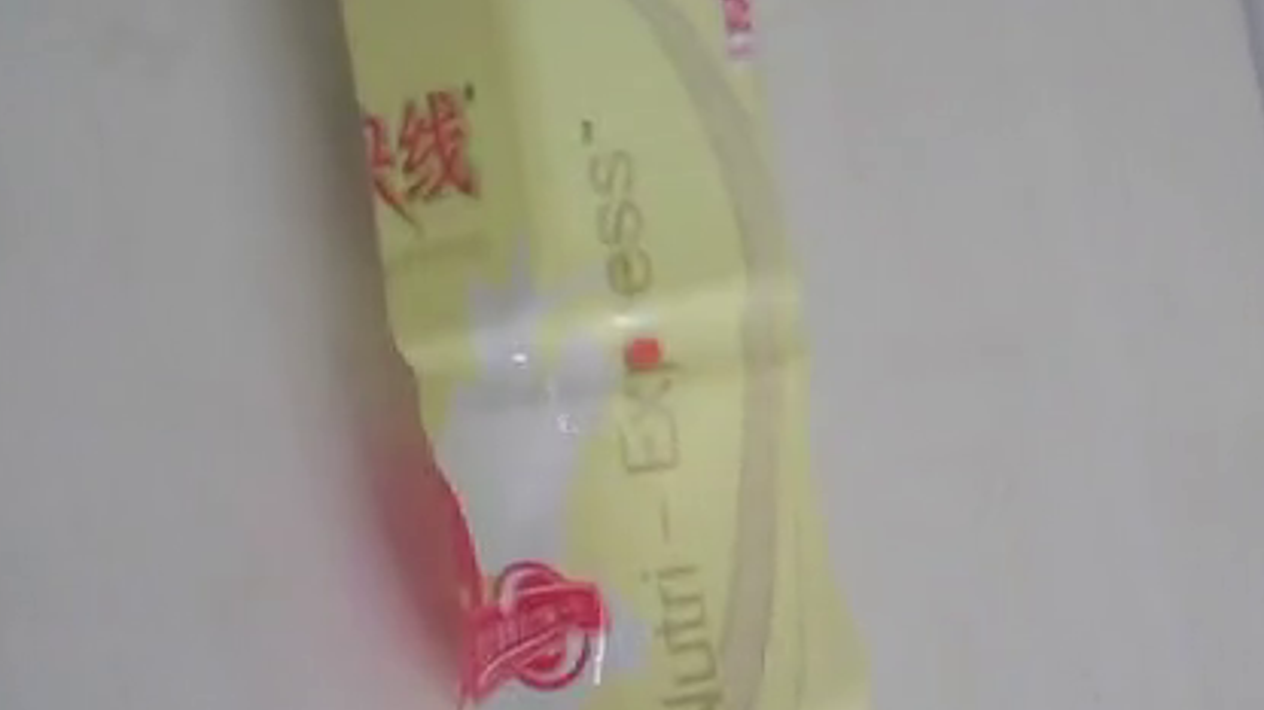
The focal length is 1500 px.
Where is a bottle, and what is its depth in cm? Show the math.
Position in the image: (586, 345)
Edges: (389, 325), (787, 264)
Apparent size = √((787 - 389)² + (325 - 264)²) = 403 px
True size ≈ 5.8 cm
Distance = focal length · true size / apparent size = 1500 · 5.8 / 403 = 21.6 cm
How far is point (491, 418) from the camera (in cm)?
21.0
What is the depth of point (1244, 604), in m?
0.326
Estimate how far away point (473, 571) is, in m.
0.221
